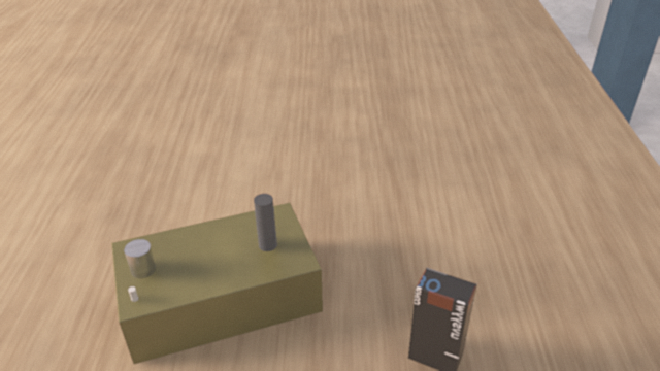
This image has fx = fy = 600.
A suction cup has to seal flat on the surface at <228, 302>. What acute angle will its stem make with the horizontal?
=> 0°
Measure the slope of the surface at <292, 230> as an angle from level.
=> 0°
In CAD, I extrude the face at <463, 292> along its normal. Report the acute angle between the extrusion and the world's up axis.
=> 0°
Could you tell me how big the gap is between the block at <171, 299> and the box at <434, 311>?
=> 7 cm
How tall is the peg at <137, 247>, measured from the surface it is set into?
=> 2 cm
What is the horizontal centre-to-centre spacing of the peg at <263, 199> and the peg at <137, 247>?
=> 9 cm
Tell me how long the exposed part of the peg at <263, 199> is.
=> 4 cm
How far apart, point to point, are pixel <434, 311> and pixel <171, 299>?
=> 17 cm
